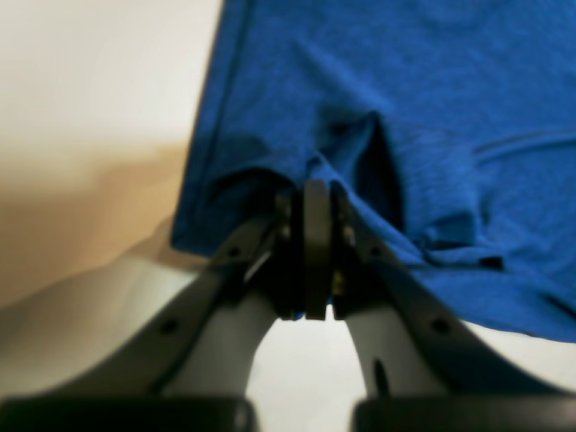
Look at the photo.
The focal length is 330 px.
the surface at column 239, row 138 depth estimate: 14.4 cm.
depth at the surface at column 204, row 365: 6.4 cm.
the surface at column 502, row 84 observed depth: 20.2 cm.
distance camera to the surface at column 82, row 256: 12.2 cm.
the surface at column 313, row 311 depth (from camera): 10.2 cm.
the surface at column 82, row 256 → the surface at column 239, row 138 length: 7.5 cm.
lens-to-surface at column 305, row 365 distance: 16.4 cm.
